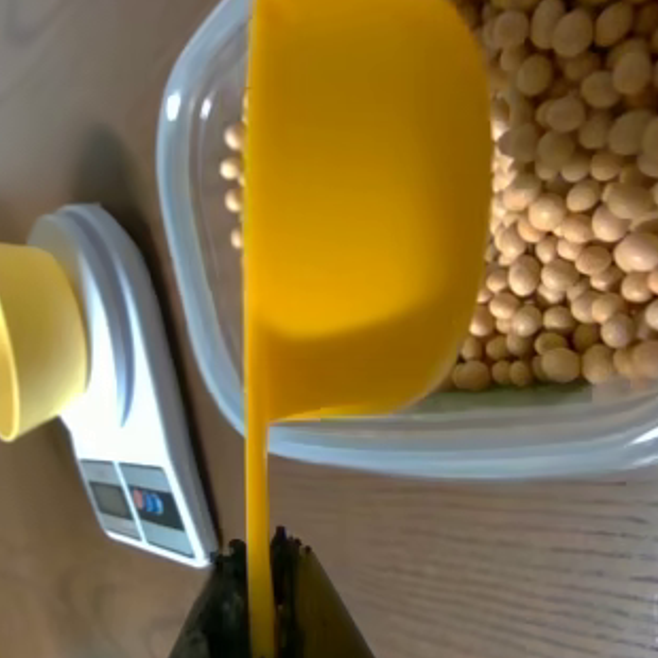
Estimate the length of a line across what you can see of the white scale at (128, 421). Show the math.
Physical span: about 21.7 cm
Opposite edges: (73, 207), (158, 556)
Span in pixels = sqrt((158 - 73)^2 + (556 - 207)^2) = 359 px
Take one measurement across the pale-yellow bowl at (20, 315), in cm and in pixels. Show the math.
Physical span: about 10.0 cm
Opposite edges: (4, 245), (40, 424)
Span in pixels = sqrt((40 - 4)^2 + (424 - 245)^2) = 183 px
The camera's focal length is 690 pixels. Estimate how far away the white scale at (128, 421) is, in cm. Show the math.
Depth = focal length * physical span / span in pixels = 690 * 21.7 / 359 = 41.7 cm
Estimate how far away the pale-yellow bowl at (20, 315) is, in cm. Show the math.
Depth = focal length * physical span / span in pixels = 690 * 10.0 / 183 = 37.7 cm
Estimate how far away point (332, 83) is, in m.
0.089
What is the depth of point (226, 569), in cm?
8.3
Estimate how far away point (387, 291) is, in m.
0.095
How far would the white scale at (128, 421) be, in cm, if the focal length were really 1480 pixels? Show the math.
Depth = focal length * physical span / span in pixels = 1480 * 21.7 / 359 = 89.5 cm
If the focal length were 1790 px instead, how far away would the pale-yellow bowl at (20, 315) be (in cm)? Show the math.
Depth = focal length * physical span / span in pixels = 1790 * 10.0 / 183 = 97.8 cm
